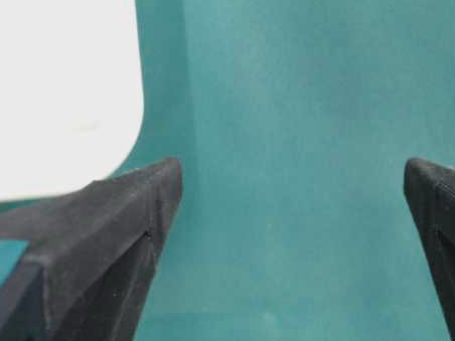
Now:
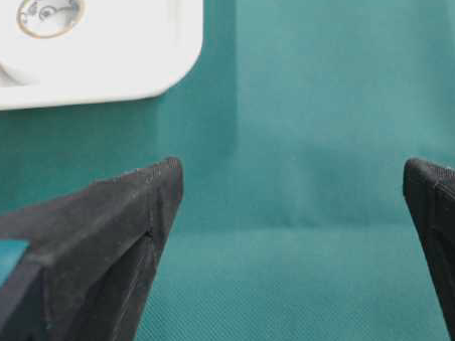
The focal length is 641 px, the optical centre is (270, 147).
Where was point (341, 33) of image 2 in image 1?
[323, 38]
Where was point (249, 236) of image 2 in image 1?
[221, 325]
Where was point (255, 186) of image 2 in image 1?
[224, 261]
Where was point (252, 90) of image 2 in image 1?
[212, 127]
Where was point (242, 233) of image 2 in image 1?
[213, 322]
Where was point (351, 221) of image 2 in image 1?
[338, 303]
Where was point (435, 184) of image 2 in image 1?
on the gripper
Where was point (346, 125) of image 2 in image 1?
[331, 175]
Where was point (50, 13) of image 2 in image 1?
out of view
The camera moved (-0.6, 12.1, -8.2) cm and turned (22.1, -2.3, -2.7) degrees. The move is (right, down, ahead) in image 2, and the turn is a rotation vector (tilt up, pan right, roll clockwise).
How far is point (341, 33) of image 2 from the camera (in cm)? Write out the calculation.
In image 1: (323, 38)
Lens distortion: small
With the camera's turn undone = (323, 38) rotated by (-22.1, 2.3, 2.7) degrees = (349, 292)
Parallax in y = 292 - 33 = 259 px
Pixels from centre = 292 - 147 = 145 px
Depth = (focal length · move down - pixels from centre · move ahead) / parallax = (641 · 12.1 - 145 · (-8.2)) / 259 = (7756.1 - (-1189)) / 259 = 8945.1 / 259 = 34.5 cm
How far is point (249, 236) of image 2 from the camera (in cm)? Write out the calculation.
In image 1: (221, 325)
Lens distortion: small
With the camera's turn undone = (221, 325) rotated by (-22.1, 2.3, 2.7) degrees = (223, 637)
Parallax in y = 637 - 236 = 401 px
Pixels from centre = 637 - 147 = 490 px
Depth = (focal length · move down - pixels from centre · move ahead) / parallax = (641 · 12.1 - 490 · (-8.2)) / 401 = (7756.1 - (-4018)) / 401 = 11774.1 / 401 = 29.4 cm
